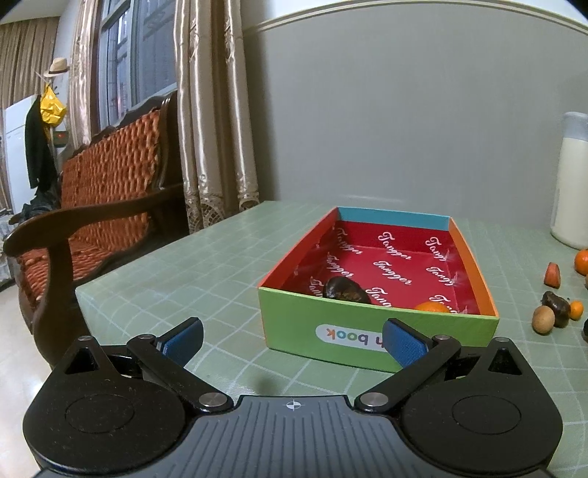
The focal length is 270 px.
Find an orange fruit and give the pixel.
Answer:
(432, 307)

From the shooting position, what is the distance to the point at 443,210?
56.2cm

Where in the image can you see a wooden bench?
(92, 220)

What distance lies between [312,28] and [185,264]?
66.6 centimetres

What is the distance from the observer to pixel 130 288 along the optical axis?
12.18 inches

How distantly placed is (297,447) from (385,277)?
0.915 ft

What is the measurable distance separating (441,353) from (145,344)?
104mm

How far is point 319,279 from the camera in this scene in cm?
31.0

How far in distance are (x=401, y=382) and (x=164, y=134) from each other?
2.961 ft

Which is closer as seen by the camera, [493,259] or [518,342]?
[518,342]

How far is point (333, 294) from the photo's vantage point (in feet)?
0.745

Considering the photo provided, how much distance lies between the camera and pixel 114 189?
92.0 cm

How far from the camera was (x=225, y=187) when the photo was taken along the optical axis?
0.747m

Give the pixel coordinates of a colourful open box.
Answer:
(378,338)

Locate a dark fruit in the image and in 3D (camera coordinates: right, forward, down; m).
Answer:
[345, 290], at (0.045, 0.230, 0.031)

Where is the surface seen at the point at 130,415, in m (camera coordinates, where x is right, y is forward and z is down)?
(-0.038, 0.047, 0.038)

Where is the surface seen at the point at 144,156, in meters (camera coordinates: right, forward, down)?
(-0.495, 0.778, -0.323)

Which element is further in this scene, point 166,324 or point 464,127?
point 464,127

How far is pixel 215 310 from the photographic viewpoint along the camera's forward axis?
0.264 meters

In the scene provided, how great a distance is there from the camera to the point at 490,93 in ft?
1.327

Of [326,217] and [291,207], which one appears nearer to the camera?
[326,217]
